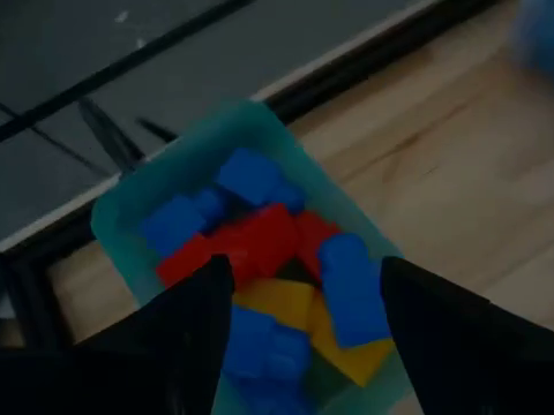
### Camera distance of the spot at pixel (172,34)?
About 1.469 meters

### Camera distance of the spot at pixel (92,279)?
About 0.276 meters

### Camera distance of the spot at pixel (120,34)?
About 1.498 meters

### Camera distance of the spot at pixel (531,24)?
About 0.265 meters

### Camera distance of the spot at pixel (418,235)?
About 0.259 meters

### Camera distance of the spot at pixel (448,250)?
About 0.253 meters

